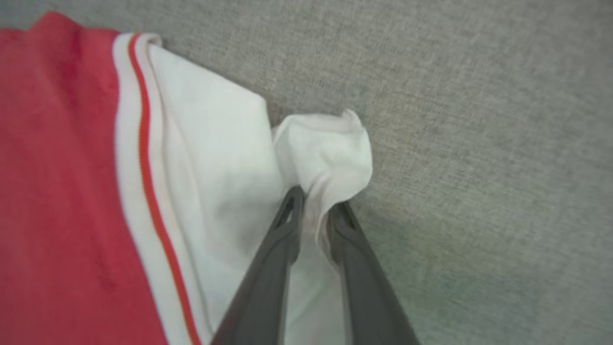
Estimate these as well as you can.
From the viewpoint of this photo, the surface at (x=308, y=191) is 8.5 centimetres away.
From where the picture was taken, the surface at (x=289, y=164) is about 8.5 centimetres away.
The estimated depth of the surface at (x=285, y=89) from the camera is 8.3 centimetres.
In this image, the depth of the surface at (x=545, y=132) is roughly 7.7 centimetres.
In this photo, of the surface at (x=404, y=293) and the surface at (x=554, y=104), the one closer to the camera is the surface at (x=554, y=104).
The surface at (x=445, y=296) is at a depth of 9.4 centimetres.
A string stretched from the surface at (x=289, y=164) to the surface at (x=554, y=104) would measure 9.3 centimetres.
